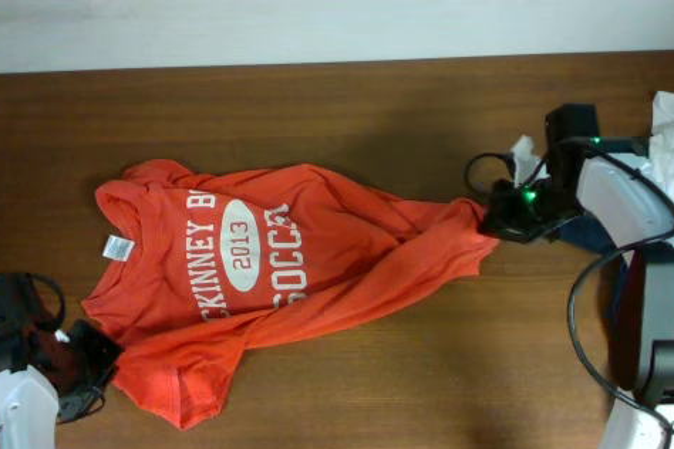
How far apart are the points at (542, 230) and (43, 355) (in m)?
0.617
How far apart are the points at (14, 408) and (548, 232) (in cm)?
66.0
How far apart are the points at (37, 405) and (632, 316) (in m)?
0.491
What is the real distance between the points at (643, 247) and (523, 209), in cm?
31.3
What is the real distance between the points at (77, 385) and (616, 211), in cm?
57.3
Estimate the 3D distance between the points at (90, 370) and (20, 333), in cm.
15.2
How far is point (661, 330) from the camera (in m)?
0.518
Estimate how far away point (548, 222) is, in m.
0.828
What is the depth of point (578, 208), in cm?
77.8
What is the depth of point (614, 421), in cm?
61.7
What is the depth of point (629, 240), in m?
0.588
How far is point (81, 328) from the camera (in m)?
0.738
